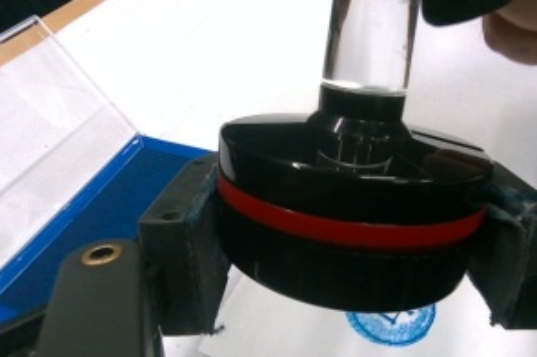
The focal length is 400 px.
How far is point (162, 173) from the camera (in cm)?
24.0
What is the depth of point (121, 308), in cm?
6.1
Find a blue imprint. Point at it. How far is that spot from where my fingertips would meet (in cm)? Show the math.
Where the fingertips would meet: at (338, 189), depth ≈ 10.8 cm
Blue imprint: at (394, 328), depth ≈ 18.2 cm
Ahead = object depth − fingertip depth = 18.2 − 10.8 = 7.4 cm
Right of the fingertips ≈ 2.9 cm
Down from the fingertips ≈ 6.1 cm
Distance = √(ahead² + right² + down²) = √(7.4² + 2.9² + 6.1²) = 10.0 cm
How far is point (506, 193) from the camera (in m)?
0.09
